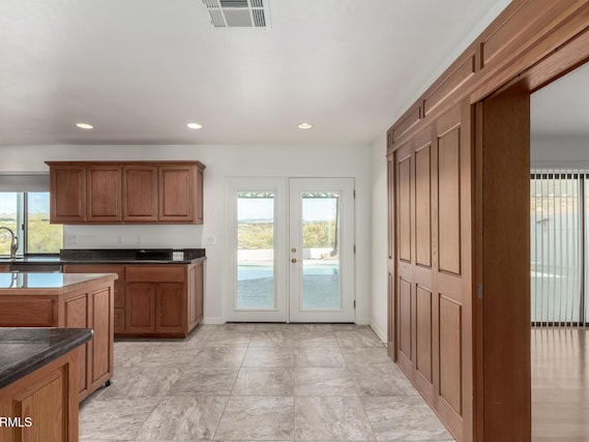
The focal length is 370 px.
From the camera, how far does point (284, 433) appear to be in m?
2.38

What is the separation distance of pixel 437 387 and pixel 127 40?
3.05 metres

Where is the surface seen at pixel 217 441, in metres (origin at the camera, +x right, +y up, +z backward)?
(-0.48, -1.37, -2.30)

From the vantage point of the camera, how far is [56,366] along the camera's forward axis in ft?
3.85

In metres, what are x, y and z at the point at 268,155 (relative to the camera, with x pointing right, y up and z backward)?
(-0.36, 0.91, -5.15)

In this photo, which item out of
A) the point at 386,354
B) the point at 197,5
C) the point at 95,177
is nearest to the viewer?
the point at 197,5

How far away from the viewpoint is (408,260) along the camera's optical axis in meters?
3.25

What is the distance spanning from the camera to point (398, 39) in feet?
7.38

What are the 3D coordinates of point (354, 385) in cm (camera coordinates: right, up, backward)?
(50, -137, -310)

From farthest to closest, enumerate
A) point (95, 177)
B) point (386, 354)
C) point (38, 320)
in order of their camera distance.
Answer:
point (95, 177)
point (386, 354)
point (38, 320)

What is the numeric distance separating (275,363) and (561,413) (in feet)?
7.46

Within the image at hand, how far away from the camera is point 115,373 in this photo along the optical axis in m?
3.38

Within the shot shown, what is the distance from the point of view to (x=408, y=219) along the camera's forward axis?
3.23 m

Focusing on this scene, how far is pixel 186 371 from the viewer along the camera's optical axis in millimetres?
3431

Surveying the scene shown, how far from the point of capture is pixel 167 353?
3930 mm

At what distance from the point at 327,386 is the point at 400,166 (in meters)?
2.06

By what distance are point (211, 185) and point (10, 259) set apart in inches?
105

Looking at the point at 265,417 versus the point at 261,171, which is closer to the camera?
the point at 265,417

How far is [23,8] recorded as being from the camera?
6.20 feet

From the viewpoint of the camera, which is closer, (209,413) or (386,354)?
(209,413)

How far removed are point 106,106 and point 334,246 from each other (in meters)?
3.23

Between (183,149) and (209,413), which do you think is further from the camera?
(183,149)

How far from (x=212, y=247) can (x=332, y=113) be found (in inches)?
99.5
